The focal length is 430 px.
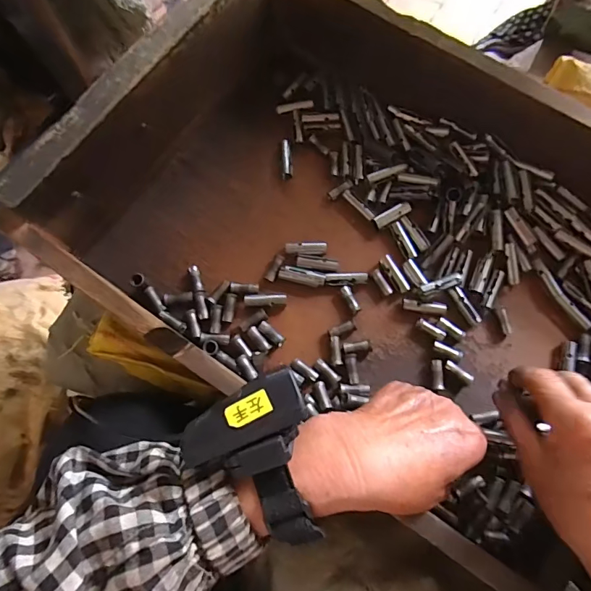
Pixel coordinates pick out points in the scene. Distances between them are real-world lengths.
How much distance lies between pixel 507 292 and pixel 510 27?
1.834 feet

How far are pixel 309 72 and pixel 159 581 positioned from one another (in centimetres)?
44.4

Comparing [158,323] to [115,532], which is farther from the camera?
[158,323]

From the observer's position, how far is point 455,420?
0.277 m

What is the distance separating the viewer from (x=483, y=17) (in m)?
1.023

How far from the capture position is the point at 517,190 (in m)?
0.380

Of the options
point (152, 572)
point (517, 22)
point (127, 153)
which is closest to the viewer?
point (152, 572)

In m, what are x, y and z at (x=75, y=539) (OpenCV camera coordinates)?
(-0.112, 0.124, 0.219)

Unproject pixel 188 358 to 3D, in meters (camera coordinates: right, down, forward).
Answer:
(-0.078, 0.046, 0.317)

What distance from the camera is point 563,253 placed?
38.5 cm

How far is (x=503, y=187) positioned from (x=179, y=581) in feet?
1.253

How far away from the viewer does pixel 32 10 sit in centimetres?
69.5

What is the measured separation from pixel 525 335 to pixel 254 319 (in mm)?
236

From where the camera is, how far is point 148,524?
0.732 ft

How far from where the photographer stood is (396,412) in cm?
27.7

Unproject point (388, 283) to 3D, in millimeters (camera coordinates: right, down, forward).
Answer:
(82, -10, 379)

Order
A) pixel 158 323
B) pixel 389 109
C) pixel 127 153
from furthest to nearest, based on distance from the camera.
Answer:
pixel 389 109, pixel 127 153, pixel 158 323

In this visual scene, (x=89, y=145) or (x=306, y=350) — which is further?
(x=306, y=350)

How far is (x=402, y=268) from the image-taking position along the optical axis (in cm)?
38.4

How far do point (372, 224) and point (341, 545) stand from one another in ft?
0.877

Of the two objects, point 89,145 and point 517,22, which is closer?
point 89,145

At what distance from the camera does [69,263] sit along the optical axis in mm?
297

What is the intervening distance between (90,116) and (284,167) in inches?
6.67
